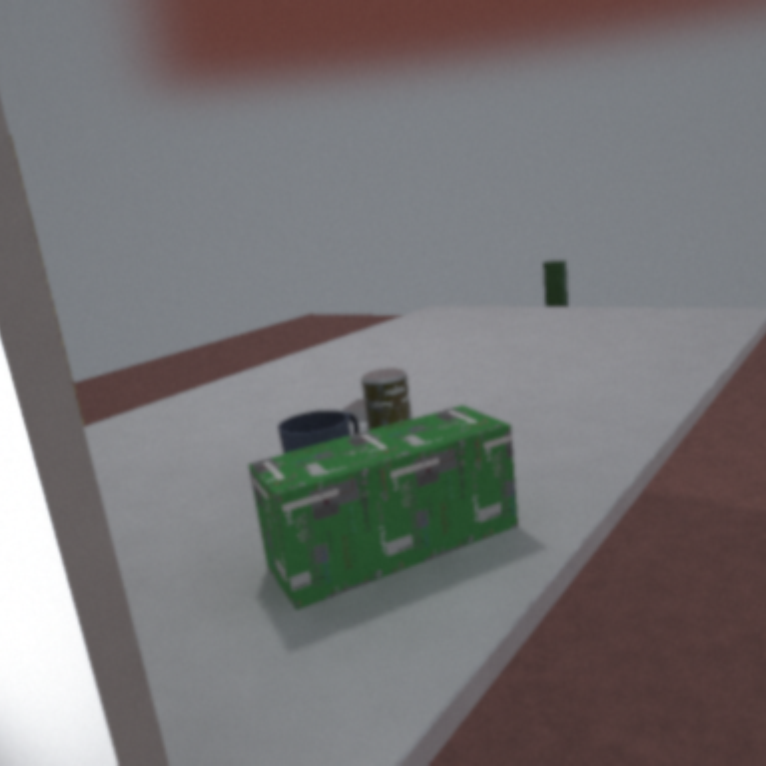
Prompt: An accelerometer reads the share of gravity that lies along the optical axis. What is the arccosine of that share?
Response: approximately 75°

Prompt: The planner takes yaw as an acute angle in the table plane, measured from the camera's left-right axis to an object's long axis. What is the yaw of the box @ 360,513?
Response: approximately 26°

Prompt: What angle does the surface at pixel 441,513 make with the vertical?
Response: approximately 0°

